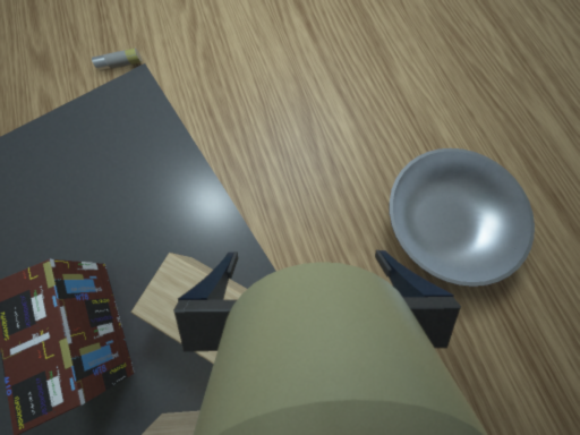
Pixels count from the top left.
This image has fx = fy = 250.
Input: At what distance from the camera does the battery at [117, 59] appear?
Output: 28.8 cm from the camera.
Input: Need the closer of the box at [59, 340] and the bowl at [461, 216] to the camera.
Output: The box sits closer.
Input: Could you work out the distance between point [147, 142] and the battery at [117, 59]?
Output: Roughly 10.8 cm in a straight line.
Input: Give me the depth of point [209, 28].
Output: It's 31.3 cm away.
